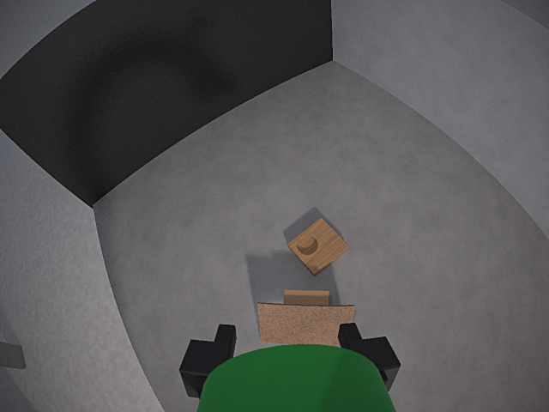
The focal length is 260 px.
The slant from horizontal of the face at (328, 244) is 0 deg.
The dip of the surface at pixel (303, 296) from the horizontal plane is 0 deg.
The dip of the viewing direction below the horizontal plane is 60 deg.
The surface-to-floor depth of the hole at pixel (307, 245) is 0.011 m.
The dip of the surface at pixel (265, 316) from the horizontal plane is 40 deg.
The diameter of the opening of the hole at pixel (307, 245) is 0.042 m.
